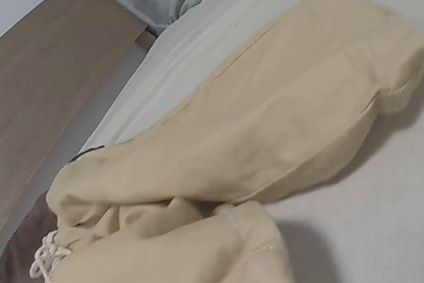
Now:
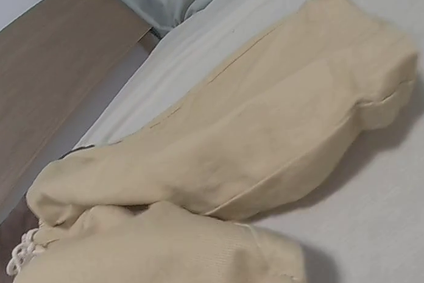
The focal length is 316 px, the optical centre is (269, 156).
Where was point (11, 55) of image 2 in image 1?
[11, 63]
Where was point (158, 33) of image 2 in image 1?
[154, 31]
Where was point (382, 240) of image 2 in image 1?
[405, 204]
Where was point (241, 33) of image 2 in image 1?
[244, 27]
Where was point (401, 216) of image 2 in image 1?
[420, 182]
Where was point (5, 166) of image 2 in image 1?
[13, 174]
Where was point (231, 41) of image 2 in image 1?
[234, 35]
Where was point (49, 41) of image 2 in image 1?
[47, 46]
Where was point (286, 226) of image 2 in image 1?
[315, 201]
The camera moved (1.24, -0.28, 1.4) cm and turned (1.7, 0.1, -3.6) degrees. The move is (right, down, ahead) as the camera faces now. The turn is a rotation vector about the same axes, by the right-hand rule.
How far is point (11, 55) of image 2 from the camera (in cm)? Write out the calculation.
In image 1: (11, 63)
Lens distortion: too large to triangulate
Depth by eye ≈ 85.1 cm
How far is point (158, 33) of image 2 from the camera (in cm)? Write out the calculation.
In image 1: (154, 31)
Lens distortion: too large to triangulate
Depth by eye ≈ 134.0 cm
